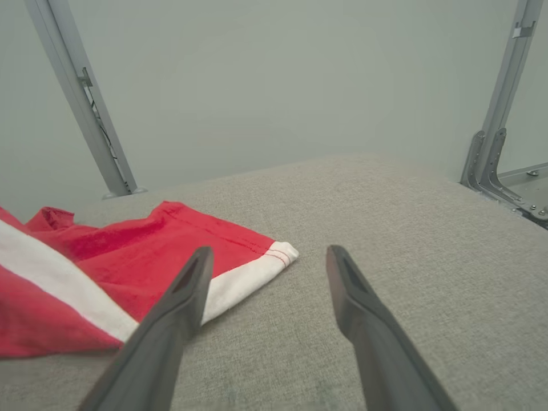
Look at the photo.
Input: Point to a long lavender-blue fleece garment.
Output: I don't see any long lavender-blue fleece garment in this image.
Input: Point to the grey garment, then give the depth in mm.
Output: I don't see any grey garment in this image.
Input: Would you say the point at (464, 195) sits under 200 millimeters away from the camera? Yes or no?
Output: no
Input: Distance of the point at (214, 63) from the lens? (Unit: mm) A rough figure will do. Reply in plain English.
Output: The photo places the point at (214, 63) at a depth of 590 millimeters.
